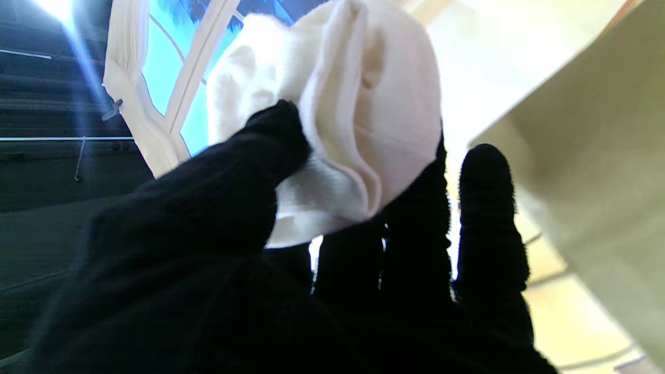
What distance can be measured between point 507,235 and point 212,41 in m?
0.782

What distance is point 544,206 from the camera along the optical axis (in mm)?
127

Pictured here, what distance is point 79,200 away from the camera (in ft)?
6.745

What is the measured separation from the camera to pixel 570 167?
119mm

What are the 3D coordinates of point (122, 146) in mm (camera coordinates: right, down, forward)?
(-1991, -341, 2640)

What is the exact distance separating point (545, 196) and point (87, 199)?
9.091ft

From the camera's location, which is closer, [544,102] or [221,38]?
[544,102]

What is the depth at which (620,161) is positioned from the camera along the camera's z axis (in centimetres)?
11.0

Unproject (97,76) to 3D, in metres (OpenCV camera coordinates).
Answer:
(-2.215, -0.996, 2.614)

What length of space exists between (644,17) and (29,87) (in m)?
3.347

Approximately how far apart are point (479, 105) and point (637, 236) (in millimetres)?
408

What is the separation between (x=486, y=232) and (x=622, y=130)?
67 millimetres

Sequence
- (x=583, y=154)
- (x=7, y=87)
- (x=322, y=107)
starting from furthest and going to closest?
(x=7, y=87) > (x=583, y=154) > (x=322, y=107)

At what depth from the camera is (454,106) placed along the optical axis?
19.09 inches

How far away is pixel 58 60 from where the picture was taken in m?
2.432

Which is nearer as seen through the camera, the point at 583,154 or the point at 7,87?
the point at 583,154

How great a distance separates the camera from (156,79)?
827 mm

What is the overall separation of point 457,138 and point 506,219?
0.423m

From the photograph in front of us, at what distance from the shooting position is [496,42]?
1.484 ft

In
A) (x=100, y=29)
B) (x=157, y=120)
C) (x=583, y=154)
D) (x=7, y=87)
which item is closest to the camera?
(x=583, y=154)

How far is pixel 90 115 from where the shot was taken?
2538 millimetres

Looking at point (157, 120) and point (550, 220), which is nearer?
point (550, 220)

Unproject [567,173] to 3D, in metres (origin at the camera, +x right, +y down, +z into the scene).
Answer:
(0.099, -0.004, 0.120)
